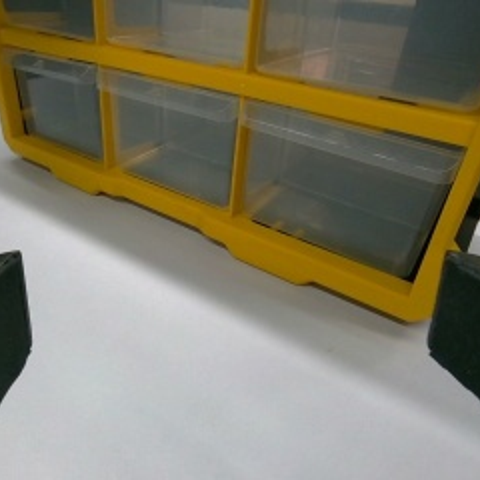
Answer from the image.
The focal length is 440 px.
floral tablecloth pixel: floral tablecloth not visible
bottom-row drawers (x, y): column 349, row 185
